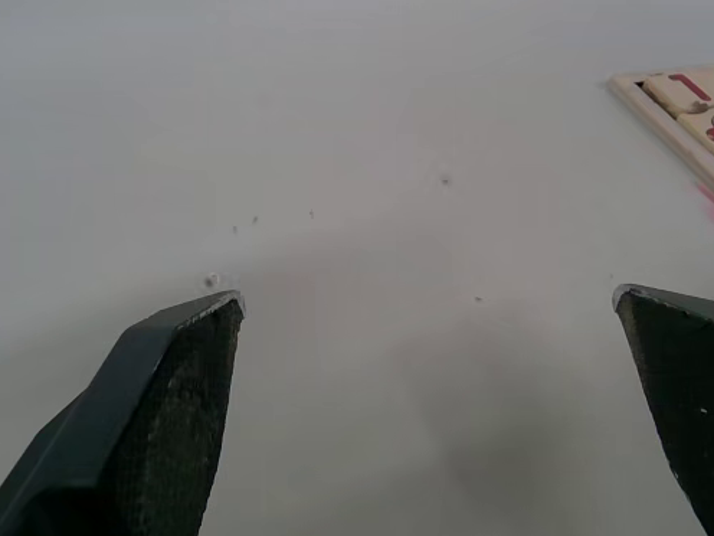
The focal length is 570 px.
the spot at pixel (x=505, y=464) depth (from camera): 12.2 cm
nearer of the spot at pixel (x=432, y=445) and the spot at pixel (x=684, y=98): the spot at pixel (x=432, y=445)
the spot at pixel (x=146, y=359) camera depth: 6.8 cm
